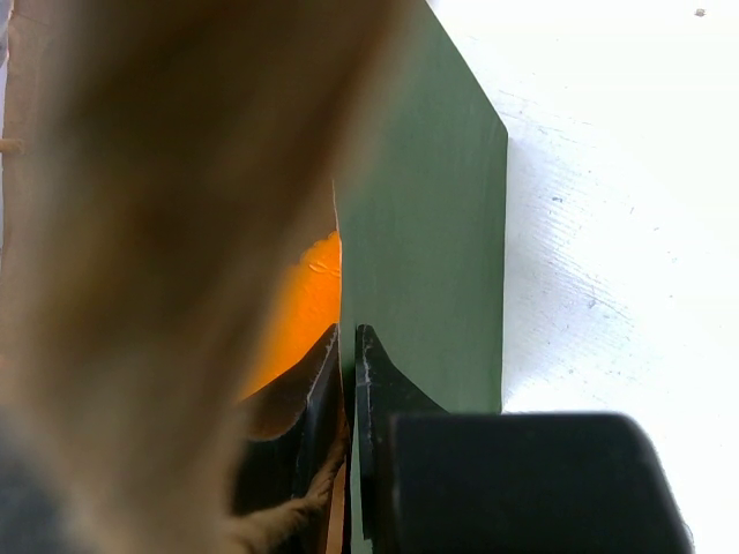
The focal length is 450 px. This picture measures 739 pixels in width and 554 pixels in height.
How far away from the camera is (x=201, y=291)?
0.209m

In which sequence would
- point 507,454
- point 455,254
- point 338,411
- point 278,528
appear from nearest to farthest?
point 507,454, point 278,528, point 338,411, point 455,254

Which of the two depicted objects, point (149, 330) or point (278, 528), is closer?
point (278, 528)

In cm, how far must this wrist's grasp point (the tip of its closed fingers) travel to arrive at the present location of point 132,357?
9.6

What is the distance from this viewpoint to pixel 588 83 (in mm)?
315

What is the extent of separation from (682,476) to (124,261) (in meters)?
0.341

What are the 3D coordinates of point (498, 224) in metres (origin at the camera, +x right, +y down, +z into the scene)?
(0.092, -0.043, 0.325)

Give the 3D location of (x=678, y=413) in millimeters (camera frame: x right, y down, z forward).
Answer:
(198, 83, 287)

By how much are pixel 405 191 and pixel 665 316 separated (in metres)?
0.216

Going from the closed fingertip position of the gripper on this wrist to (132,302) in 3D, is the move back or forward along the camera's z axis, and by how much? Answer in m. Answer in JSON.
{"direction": "forward", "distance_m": 0.032}

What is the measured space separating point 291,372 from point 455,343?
160 mm

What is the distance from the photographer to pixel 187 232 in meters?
0.201

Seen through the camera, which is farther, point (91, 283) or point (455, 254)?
point (455, 254)

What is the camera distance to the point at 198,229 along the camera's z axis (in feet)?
0.673

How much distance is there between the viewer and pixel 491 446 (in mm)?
32

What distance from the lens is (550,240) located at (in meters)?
0.326

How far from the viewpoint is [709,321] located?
280 millimetres

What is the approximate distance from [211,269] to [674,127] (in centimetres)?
30.0

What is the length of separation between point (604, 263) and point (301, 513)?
30.2 cm

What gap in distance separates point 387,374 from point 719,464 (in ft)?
0.953

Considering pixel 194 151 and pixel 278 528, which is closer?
pixel 278 528

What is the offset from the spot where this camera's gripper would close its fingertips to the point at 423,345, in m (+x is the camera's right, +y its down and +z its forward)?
(0.030, 0.011, 0.052)

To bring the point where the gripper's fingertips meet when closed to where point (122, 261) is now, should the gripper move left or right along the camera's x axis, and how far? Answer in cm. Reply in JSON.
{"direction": "left", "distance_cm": 9.1}

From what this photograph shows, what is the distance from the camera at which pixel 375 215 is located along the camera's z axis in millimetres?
159

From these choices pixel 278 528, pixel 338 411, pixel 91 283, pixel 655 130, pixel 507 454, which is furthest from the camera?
pixel 655 130

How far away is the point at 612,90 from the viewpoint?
308mm

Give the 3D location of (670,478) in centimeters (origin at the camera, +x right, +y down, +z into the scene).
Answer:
(19.3, 12.5, 28.7)
